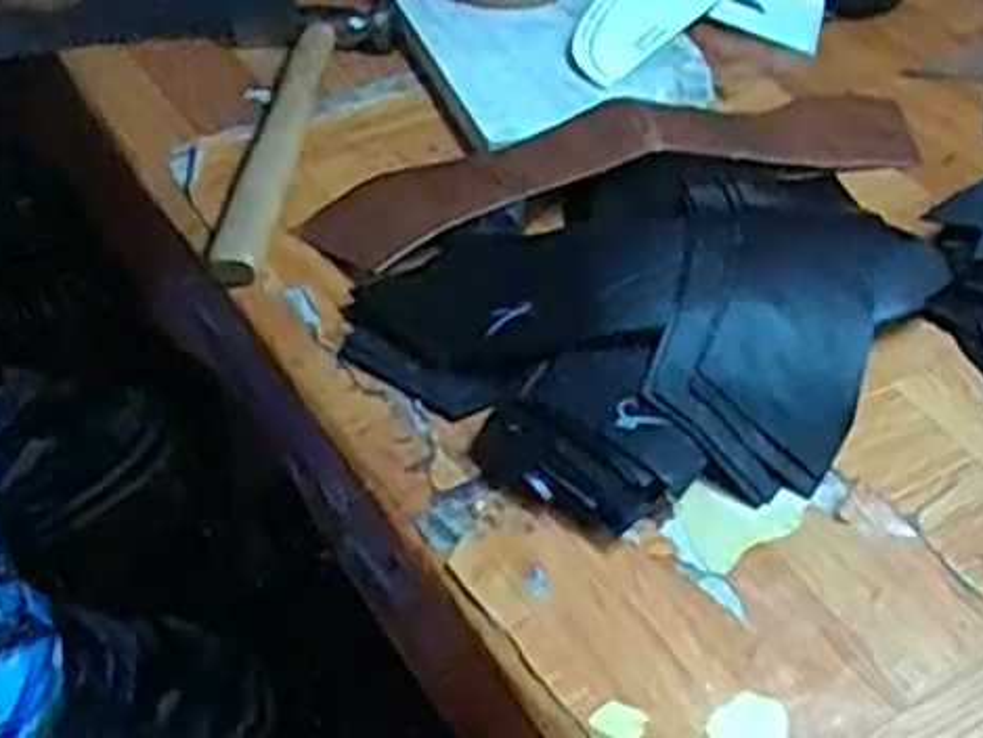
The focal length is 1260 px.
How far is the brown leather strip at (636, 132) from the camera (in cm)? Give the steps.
Edges: (297, 232), (896, 104)
Real size ≈ 31.2 cm
Apparent size = √((896 − 297)² + (232 − 104)²) = 613 px
Depth = focal length × real size / apparent size = 1260 × 31.2 / 613 = 64.1 cm
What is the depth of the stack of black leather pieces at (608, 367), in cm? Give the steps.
Edges: (354, 292), (937, 292)
Real size ≈ 25.6 cm
Apparent size = 937 − 354 = 583 px
Depth = focal length × real size / apparent size = 1260 × 25.6 / 583 = 55.3 cm
